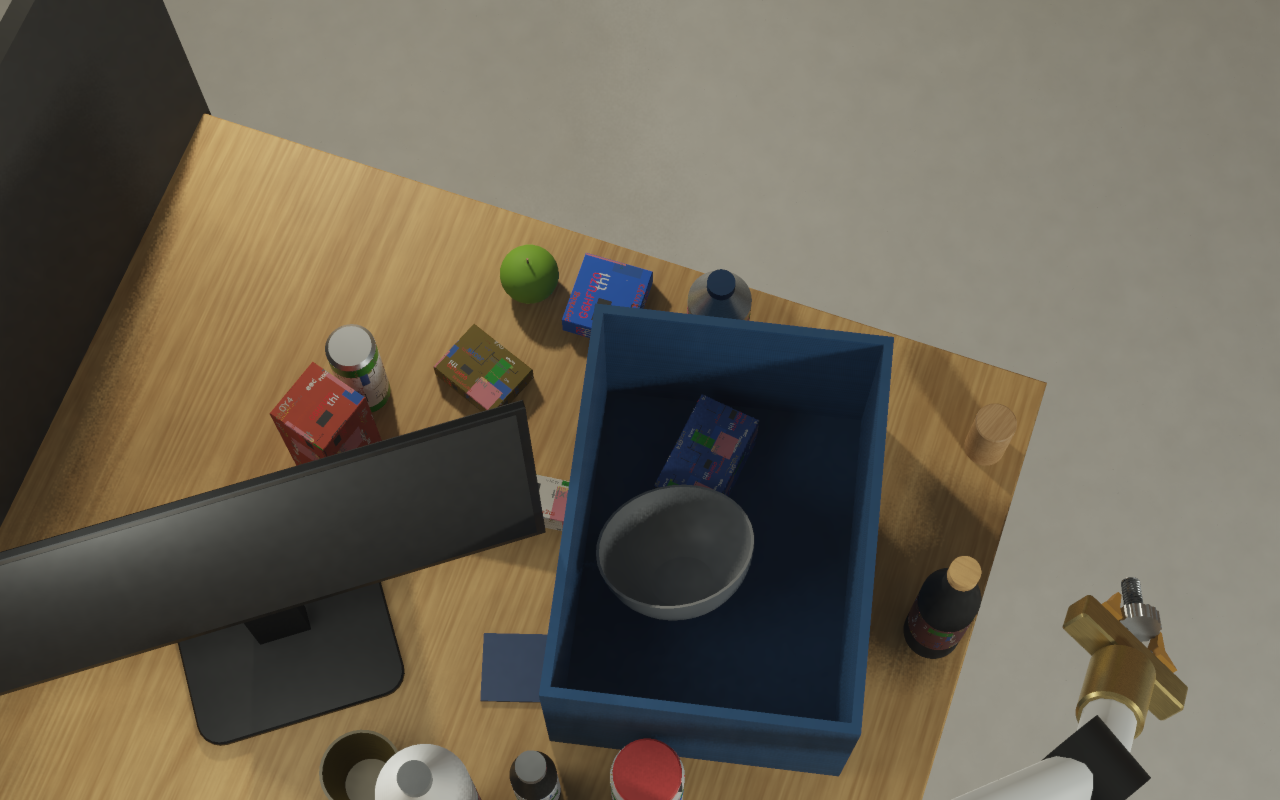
The can at (x=358, y=363) is less than 1 metre from camera, true?
Answer: Nope
If I'm looking through this camera, how far away is the tile at (x=512, y=667)?
Answer: About 2.04 metres from the camera.
For this image, determine the depth of the box at (x=711, y=448).
Answer: Around 2.05 metres.
depth of the bottle at (x=944, y=609)
Answer: About 1.90 metres from the camera.
